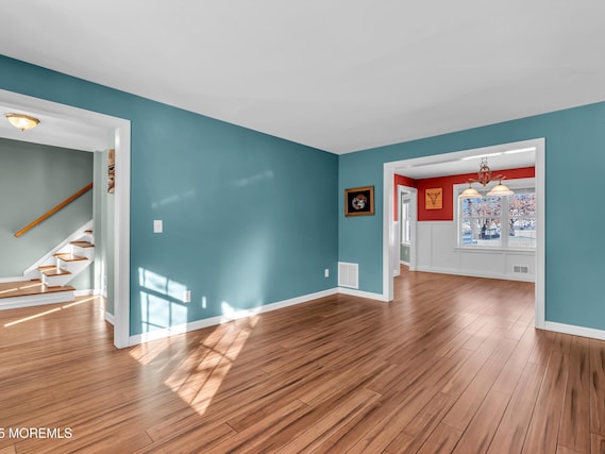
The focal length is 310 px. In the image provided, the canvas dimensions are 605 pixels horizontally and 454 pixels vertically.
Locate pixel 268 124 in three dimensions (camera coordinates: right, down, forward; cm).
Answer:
(-44, -131, 397)

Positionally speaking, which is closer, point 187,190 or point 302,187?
point 187,190

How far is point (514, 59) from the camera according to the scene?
2.38m

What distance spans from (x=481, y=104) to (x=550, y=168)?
1127 mm

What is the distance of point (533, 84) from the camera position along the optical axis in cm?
279

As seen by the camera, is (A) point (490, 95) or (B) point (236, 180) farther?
(B) point (236, 180)

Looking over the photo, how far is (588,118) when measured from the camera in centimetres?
323

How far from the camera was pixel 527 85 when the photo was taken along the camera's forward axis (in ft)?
9.21

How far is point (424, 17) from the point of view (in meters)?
1.92

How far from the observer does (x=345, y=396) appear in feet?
6.93

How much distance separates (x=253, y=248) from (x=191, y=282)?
953mm

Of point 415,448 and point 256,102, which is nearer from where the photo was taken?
point 415,448

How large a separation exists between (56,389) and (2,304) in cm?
315

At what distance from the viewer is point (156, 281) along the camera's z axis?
3.22 m

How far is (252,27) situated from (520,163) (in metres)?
6.49

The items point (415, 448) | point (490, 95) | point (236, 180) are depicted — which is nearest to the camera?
point (415, 448)

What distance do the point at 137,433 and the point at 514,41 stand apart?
3.47m

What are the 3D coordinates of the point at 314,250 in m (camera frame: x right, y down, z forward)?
(0.19, 0.38, 5.06)

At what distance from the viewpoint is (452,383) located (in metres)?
2.28

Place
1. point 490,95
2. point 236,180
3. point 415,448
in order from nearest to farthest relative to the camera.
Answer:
point 415,448
point 490,95
point 236,180

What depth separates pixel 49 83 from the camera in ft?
8.46

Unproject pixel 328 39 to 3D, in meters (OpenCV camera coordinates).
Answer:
(0.18, -1.31, 2.16)

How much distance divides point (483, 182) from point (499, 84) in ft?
9.43
